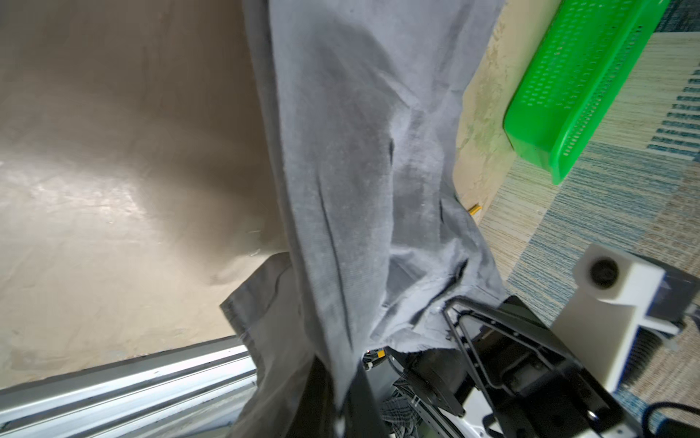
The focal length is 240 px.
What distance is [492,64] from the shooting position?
32.8 centimetres

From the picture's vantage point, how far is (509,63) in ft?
1.174

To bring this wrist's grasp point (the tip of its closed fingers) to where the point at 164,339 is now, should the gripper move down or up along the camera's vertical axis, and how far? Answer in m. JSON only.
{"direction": "down", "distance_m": 0.039}

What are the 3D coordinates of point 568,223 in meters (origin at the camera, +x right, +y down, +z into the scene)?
(0.516, 0.026, 0.542)

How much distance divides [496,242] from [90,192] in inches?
29.22

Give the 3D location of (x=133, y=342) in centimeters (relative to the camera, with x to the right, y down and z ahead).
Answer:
(-14.0, 8.5, 16.9)

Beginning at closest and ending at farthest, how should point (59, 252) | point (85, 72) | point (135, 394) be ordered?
1. point (85, 72)
2. point (59, 252)
3. point (135, 394)

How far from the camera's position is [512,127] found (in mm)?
420

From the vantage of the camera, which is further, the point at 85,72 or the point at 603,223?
the point at 603,223

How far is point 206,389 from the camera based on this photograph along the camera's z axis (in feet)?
0.773

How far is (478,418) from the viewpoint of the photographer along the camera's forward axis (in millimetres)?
344

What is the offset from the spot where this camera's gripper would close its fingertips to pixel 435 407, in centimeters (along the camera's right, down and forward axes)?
(14.4, 21.1, 25.7)

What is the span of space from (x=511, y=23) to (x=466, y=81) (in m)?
0.126

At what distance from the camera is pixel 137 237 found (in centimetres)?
14.4

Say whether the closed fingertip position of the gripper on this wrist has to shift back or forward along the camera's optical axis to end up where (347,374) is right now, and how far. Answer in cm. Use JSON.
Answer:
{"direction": "back", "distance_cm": 2.2}

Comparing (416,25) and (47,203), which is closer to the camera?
(47,203)

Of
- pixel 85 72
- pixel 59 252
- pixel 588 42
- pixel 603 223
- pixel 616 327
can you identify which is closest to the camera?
pixel 85 72

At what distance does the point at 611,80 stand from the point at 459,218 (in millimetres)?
606

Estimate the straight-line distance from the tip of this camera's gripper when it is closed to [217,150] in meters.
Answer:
0.127

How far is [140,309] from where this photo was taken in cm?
16.3

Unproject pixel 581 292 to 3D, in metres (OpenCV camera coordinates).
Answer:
(0.188, 0.057, 0.187)

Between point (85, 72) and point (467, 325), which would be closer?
point (85, 72)

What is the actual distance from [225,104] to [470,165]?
0.406 m

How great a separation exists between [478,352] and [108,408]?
0.914 feet

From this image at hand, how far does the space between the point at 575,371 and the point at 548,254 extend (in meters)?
0.512

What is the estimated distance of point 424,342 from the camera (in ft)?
0.664

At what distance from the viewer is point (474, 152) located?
0.412 meters
